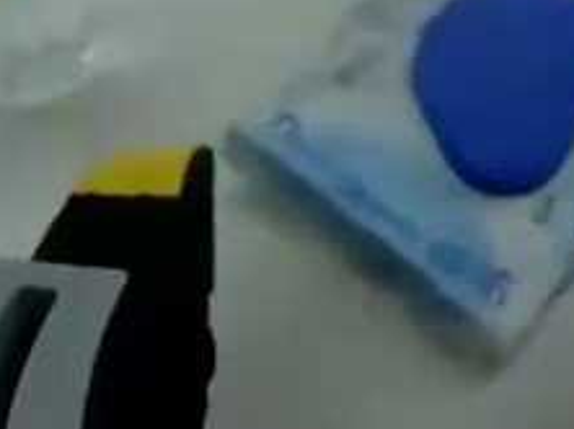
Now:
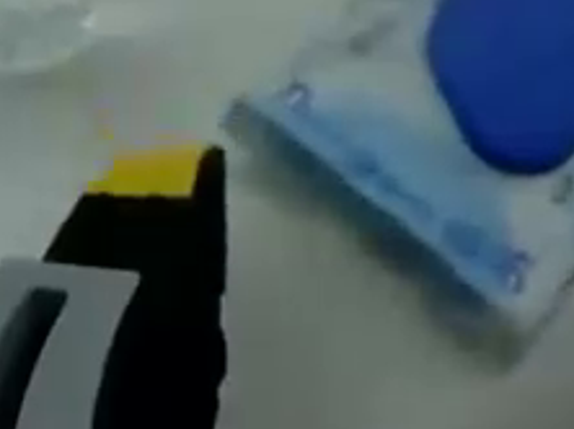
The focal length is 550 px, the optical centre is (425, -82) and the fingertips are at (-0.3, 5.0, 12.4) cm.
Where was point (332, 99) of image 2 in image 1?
[320, 128]
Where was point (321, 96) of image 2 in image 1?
[310, 125]
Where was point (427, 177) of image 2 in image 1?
[413, 200]
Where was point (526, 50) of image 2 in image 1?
[506, 77]
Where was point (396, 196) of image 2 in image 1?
[383, 218]
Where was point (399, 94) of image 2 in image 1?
[384, 122]
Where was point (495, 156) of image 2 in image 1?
[477, 179]
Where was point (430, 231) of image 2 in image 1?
[415, 251]
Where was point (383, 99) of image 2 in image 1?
[369, 127]
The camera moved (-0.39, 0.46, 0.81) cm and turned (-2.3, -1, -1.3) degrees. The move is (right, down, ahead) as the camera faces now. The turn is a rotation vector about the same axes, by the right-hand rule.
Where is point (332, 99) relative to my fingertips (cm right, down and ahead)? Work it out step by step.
Match in image 1: (320, 128)
Lens distortion: too large to triangulate
Depth ≈ 15.7 cm
Right of the camera ≈ -2.8 cm
Down from the camera ≈ 5.4 cm
From the fingertips = (right, down, depth) - fingertips = (-2.8, 5.4, 15.7) - (-0.3, 5.0, 12.4) = (-2.5, 0.4, 3.3) cm
Is that point where the fingertips would close? no
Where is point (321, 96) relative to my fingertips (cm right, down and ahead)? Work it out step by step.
Match in image 1: (310, 125)
Lens distortion: too large to triangulate
Depth ≈ 15.6 cm
Right of the camera ≈ -3.1 cm
Down from the camera ≈ 5.3 cm
From the fingertips = (right, down, depth) - fingertips = (-3.1, 5.3, 15.6) - (-0.3, 5.0, 12.4) = (-2.8, 0.3, 3.2) cm
Is that point where the fingertips would close? no
